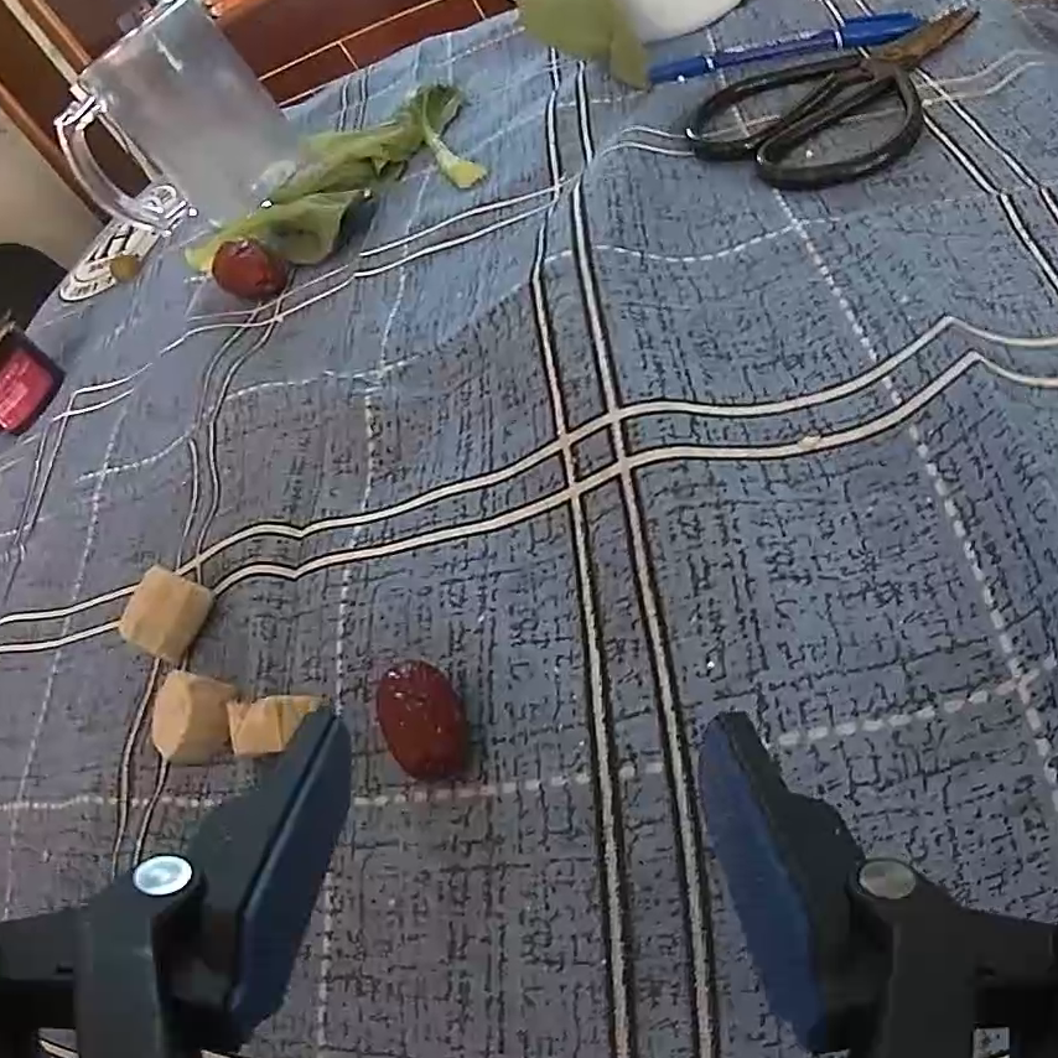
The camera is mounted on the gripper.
- Placing a thin print of this photo face down on a lightbox and looking down through the paper, which side would the blue pen at 876,29 appear on: left or right?
- Left.
- If the blue pen at 876,29 had to be moved to sit on the centre marker, should it go left or right?
- Left.
- Would it be correct to say the dark round fruit at 421,716 sits farther from the lens than the blue pen at 876,29?
- No.
- If a fog effect that thickens with distance were added to this image, which of the dark round fruit at 421,716 or the blue pen at 876,29 would look more washed out?
- The blue pen.
